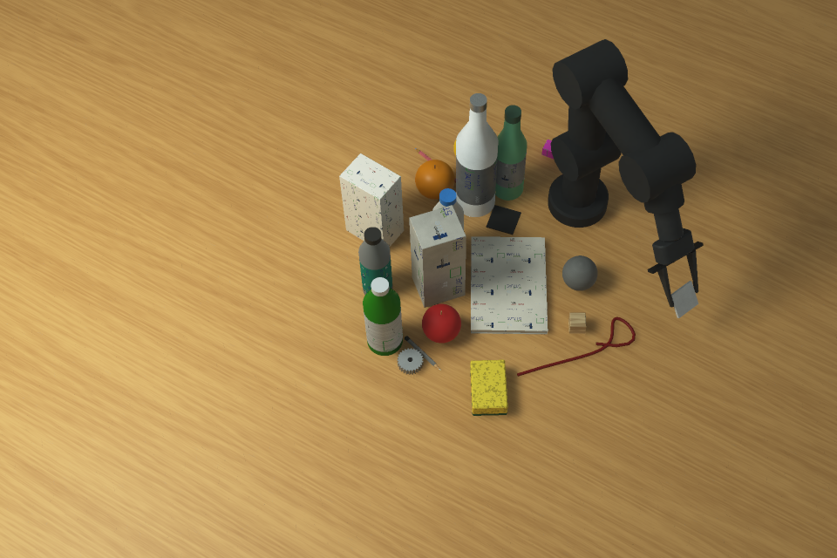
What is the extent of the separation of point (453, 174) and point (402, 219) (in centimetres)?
13.9

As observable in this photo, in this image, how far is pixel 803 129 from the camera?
245.1 cm

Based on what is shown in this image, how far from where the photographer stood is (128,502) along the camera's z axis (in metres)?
2.06

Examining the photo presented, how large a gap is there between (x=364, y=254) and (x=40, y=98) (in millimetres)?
853

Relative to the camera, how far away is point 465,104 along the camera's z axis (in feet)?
8.22

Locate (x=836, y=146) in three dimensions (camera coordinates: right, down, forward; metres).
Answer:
(0.826, -0.261, 2.426)

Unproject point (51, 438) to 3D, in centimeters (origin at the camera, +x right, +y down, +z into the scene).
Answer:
(-63.6, 27.6, 213.0)

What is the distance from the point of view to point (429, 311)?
7.153ft

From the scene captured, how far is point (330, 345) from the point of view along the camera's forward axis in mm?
2214

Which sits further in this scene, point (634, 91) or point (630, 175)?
point (634, 91)

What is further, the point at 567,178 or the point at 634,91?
the point at 634,91

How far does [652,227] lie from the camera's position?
2.33 meters

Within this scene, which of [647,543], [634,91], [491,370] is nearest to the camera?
[647,543]

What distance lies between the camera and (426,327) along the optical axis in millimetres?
2174

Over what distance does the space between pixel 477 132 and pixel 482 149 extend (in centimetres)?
3.7

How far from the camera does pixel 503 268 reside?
2.28 m

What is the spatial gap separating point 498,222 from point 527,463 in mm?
495
